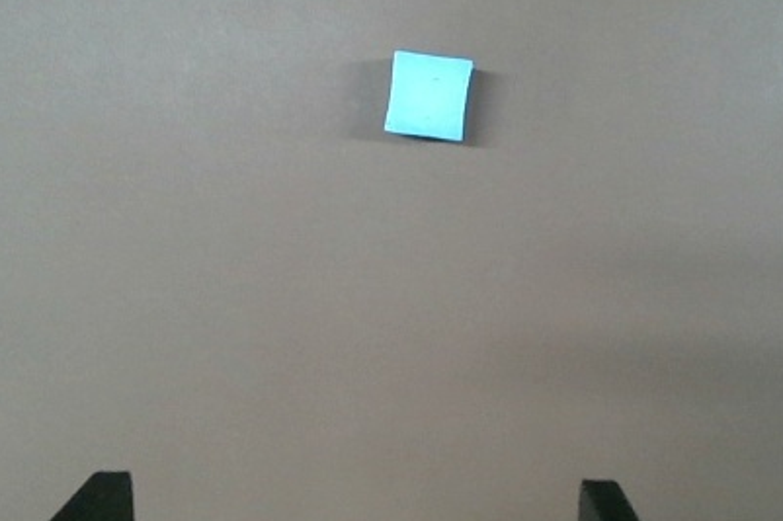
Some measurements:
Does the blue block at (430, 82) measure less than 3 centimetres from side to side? no
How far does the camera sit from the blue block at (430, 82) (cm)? The camera is 57.7 centimetres from the blue block at (430, 82).
